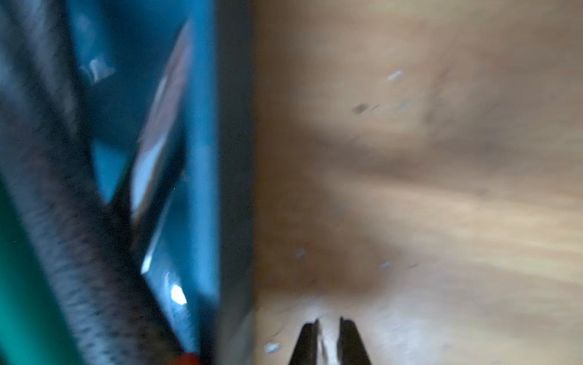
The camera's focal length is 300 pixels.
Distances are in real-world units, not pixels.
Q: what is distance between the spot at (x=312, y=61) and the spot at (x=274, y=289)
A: around 11.8 centimeters
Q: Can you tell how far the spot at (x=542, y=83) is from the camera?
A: around 12.2 centimeters
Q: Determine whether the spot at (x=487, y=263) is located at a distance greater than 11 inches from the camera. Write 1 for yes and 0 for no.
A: 0
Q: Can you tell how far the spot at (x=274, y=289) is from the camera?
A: around 17.3 centimeters
